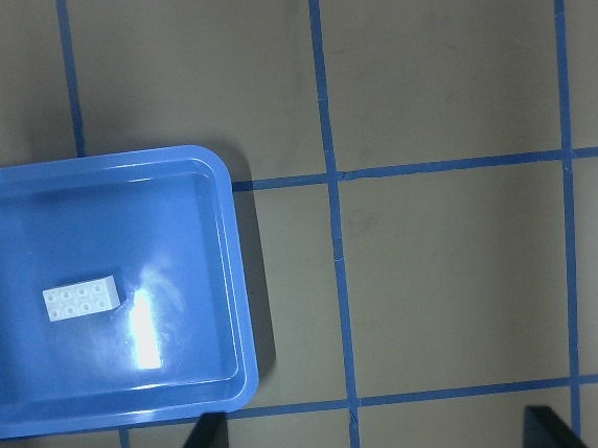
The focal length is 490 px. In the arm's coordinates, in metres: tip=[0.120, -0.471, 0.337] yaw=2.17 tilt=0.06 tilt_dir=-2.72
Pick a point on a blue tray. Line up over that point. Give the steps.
Blue tray: pixel (144, 218)
Spot straight below the gripper: (346, 283)
Gap right in the image ≈ -0.203 m
Gap up in the image ≈ 0.071 m
Image right, in the arm's axes = (cos(yaw), sin(yaw)) = (cos(2.17), sin(2.17)) = (-0.564, 0.826)
Image up, in the arm's axes = (-sin(yaw), cos(yaw)) = (-0.826, -0.564)
Move = gap right * image right + gap up * image up = -0.203 * (-0.564, 0.826) + 0.071 * (-0.826, -0.564) = (0.056, -0.208) m
Goal = tip + move = (0.120, -0.471) + (0.056, -0.208) = (0.176, -0.679) m
Distance to move = sqrt(0.056^2 + (-0.208)^2) = 0.215 m
Lined up to begin with (within 0.02 m)? 0.215 >= 0.02, so no
